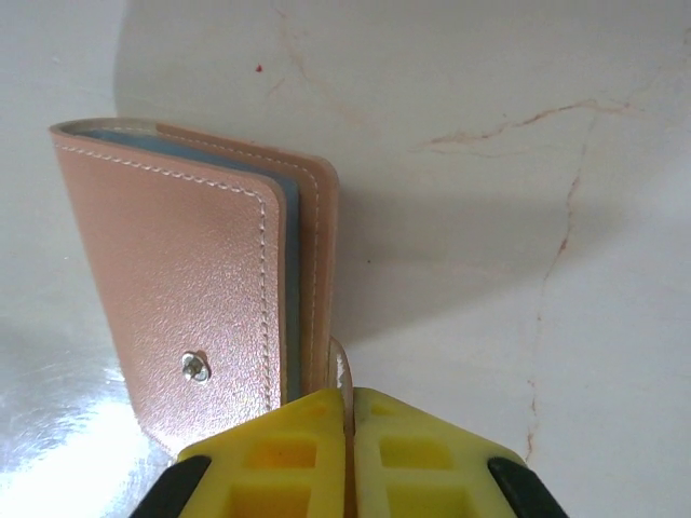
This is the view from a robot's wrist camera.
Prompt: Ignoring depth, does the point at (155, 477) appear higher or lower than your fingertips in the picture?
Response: Lower

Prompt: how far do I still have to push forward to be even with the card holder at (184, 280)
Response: Around 1.6 centimeters

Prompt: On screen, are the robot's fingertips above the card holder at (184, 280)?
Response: No

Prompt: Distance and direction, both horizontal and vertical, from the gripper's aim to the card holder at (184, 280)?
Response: Left by 3.8 centimeters / up by 2.4 centimeters

